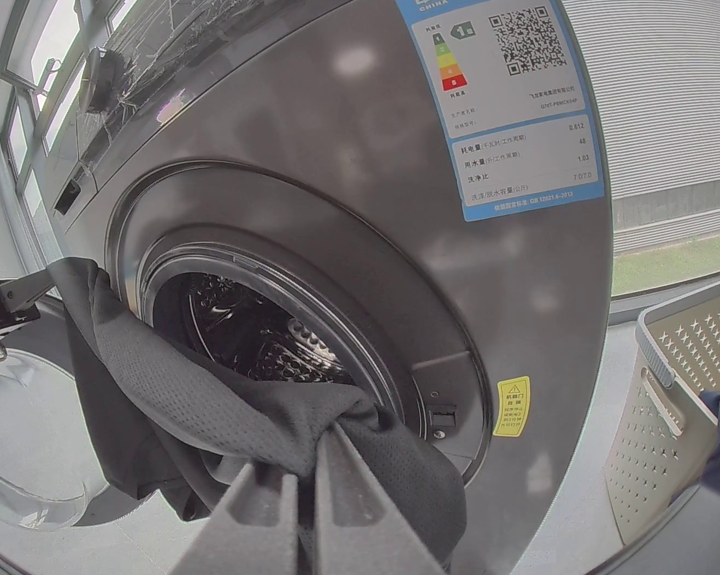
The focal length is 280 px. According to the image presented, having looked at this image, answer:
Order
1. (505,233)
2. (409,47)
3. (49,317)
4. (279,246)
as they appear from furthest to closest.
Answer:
(49,317), (279,246), (505,233), (409,47)

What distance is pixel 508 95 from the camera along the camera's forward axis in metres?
0.095

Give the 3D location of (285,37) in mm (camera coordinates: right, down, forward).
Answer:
(-30, -120, 103)

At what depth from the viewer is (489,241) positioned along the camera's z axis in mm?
125

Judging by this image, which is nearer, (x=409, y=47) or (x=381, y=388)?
(x=409, y=47)

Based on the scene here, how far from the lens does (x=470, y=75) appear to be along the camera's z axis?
95 mm

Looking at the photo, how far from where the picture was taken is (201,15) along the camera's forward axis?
95 millimetres

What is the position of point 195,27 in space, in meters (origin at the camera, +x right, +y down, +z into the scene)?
(-0.082, -0.144, 0.100)

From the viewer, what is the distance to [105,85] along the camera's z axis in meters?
0.128

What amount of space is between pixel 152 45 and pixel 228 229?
142mm

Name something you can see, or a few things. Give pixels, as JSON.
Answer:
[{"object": "cloth", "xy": [210, 403]}]

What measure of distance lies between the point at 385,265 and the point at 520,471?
0.618ft

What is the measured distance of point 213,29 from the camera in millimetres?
101

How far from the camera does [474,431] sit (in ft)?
0.608

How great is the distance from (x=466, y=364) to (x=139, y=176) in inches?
10.83

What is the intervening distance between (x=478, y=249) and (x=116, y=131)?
27.2cm

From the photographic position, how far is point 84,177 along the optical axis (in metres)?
0.194

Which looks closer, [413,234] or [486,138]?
[486,138]
